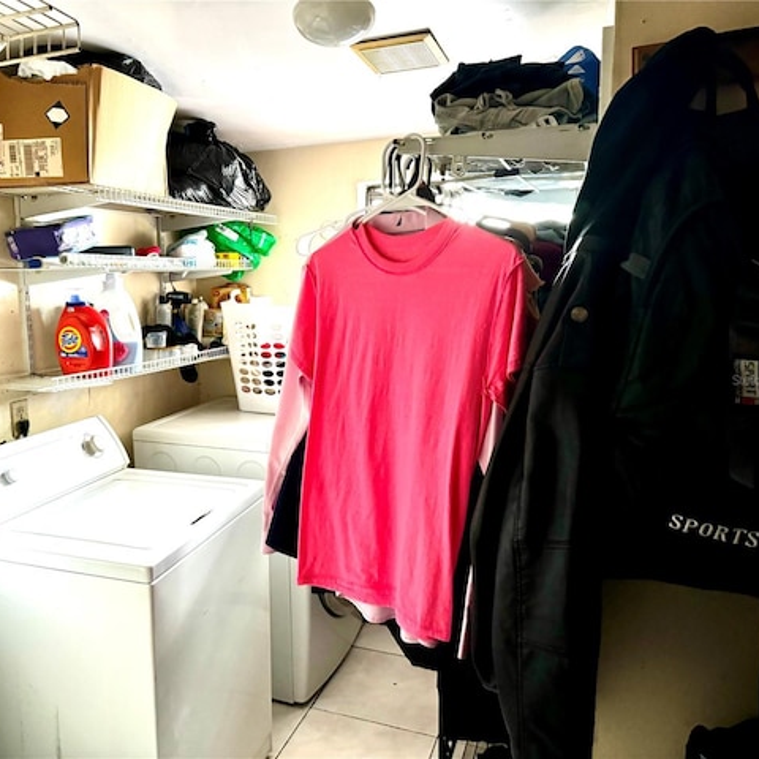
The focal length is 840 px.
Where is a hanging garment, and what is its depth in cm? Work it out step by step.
Location: (399, 408)
Endpoints: (364, 607), (427, 228)
Size in pixels = sqrt((427 - 364)**2 + (607 - 228)**2) = 384 px
Physical size ~ 71.2 cm
Distance = focal length * physical size / size in pixels = 840 * 71.2 / 384 = 155.8 cm
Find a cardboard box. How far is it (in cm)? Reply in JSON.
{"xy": [76, 130], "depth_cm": 205.6}
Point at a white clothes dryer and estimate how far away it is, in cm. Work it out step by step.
Location: (293, 603)
Endpoints: (188, 410), (328, 679)
Size in pixels = sqrt((328 - 188)**2 + (679 - 410)**2) = 303 px
Physical size ~ 90.8 cm
Distance = focal length * physical size / size in pixels = 840 * 90.8 / 303 = 251.7 cm
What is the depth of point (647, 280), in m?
1.198
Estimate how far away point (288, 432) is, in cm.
170.8
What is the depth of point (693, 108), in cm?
123.8
